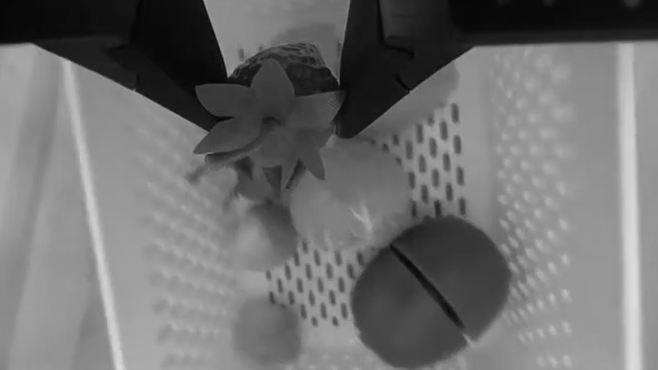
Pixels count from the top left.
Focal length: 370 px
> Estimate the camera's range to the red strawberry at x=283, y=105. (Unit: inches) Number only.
3.2
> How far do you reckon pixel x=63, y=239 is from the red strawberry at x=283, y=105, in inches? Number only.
8.3
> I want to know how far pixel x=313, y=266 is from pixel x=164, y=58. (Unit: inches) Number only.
5.6
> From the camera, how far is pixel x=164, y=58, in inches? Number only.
2.6
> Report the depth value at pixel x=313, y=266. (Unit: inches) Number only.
7.5
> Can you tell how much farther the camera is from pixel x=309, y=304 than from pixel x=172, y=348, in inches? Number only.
2.0
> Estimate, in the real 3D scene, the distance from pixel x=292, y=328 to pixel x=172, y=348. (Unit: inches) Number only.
2.4
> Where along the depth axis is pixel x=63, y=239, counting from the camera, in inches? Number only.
8.6
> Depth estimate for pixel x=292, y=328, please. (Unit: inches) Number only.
7.3
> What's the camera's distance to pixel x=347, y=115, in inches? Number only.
3.5
